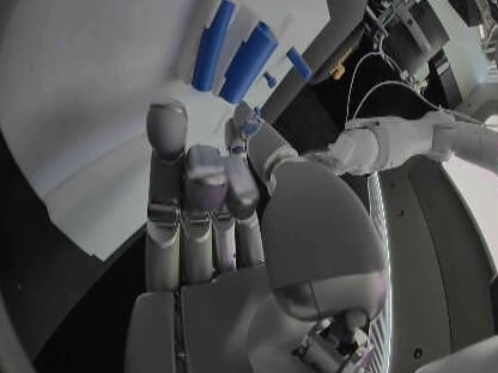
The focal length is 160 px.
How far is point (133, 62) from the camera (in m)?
0.068
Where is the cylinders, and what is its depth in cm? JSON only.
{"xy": [248, 61], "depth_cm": 12.0}
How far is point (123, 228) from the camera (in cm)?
19.7
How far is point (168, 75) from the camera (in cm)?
9.9
